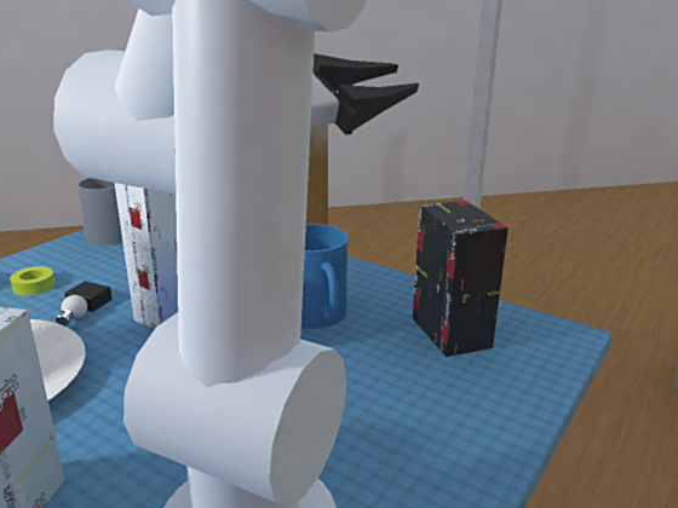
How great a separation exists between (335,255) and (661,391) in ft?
5.579

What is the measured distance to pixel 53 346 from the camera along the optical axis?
29.67 inches

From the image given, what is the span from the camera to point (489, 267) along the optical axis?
726mm

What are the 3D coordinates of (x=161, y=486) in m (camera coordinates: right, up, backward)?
(-0.159, -0.209, -0.568)

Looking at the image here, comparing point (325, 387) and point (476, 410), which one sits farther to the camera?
point (476, 410)

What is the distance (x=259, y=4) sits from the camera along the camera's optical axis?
0.327 metres

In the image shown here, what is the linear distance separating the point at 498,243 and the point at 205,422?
0.431 m

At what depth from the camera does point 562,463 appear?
1.745m

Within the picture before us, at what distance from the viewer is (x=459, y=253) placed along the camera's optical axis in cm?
70.4

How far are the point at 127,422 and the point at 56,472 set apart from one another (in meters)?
0.188

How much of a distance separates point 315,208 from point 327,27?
226.1 cm

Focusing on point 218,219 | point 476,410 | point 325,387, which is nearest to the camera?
point 218,219

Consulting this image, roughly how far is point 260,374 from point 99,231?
2.420ft

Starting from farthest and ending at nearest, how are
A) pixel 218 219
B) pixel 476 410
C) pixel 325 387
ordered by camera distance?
pixel 476 410
pixel 325 387
pixel 218 219

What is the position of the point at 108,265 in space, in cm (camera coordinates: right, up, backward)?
(-35.8, -1.8, -98.3)

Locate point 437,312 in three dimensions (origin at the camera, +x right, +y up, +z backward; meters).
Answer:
(0.120, -0.071, -0.765)

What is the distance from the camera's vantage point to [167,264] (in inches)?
30.74

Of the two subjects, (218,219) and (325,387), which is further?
(325,387)

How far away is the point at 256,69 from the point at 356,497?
1.272ft

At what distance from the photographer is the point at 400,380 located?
71.7cm

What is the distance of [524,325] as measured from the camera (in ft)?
2.719

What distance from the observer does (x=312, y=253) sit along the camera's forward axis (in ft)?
2.536
